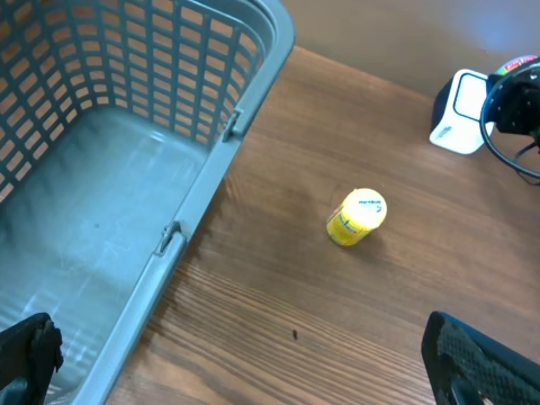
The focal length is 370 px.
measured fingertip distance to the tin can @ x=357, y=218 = 41.7 cm.
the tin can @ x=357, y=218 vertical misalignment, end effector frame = 15.9 cm down.
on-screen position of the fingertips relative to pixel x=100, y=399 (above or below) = Above.
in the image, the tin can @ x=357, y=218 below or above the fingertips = Above.
